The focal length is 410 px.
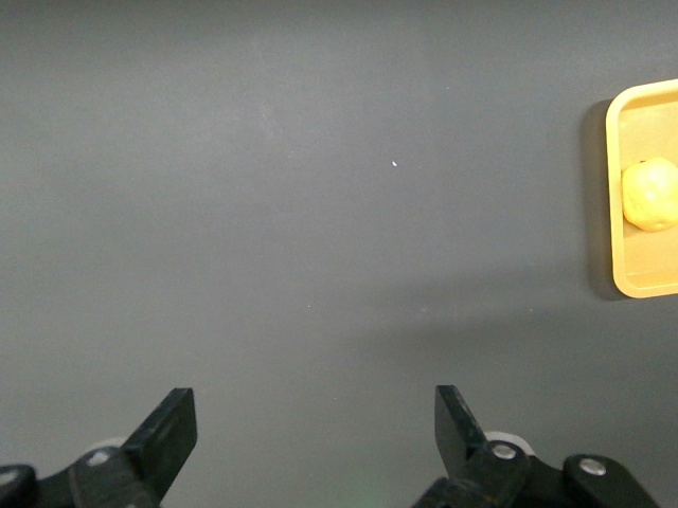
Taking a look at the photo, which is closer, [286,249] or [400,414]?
[286,249]

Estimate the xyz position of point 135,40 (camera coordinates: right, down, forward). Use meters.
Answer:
(-0.267, -0.281, 0.524)

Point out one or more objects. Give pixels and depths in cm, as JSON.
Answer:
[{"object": "tray", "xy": [636, 283], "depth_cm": 53.7}]

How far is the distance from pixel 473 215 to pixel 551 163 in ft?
0.390

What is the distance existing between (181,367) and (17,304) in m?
0.257

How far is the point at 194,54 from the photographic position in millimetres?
524

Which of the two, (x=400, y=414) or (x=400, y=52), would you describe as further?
(x=400, y=414)

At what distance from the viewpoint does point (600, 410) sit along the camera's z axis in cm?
58.8

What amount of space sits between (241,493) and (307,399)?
7.72 inches

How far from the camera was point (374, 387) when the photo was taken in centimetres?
59.7

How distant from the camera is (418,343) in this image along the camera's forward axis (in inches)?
22.90

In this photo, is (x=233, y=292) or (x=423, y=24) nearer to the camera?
(x=423, y=24)

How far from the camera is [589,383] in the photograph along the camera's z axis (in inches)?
22.89

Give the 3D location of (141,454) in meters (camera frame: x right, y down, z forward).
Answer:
(-0.056, 0.055, 0.114)

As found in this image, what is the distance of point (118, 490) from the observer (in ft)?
0.285

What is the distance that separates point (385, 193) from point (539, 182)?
20.3 cm

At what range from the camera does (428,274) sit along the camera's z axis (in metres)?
0.563

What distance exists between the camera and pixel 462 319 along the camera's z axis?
0.573 meters
